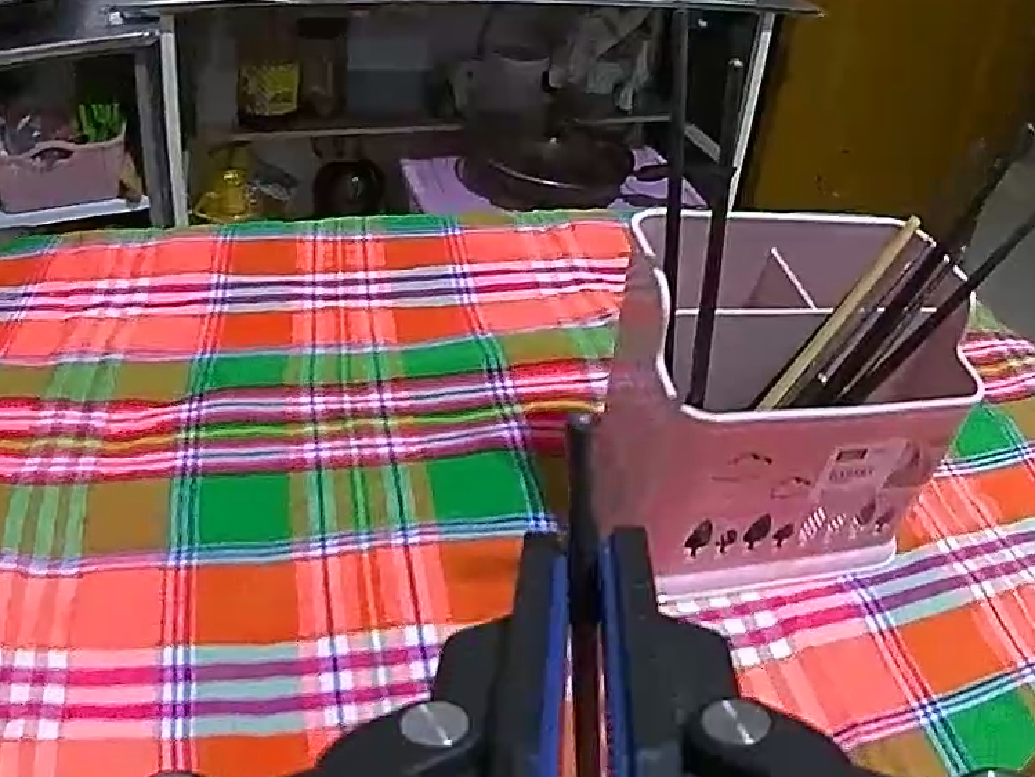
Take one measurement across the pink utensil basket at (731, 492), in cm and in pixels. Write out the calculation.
Physical size ≈ 16.5 cm
Opposite edges: (782, 577), (795, 215)
Apparent size = √((795 - 782)² + (577 - 215)²) = 362 px
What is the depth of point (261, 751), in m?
0.27
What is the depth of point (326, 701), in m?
0.29
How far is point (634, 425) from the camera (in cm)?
35.2
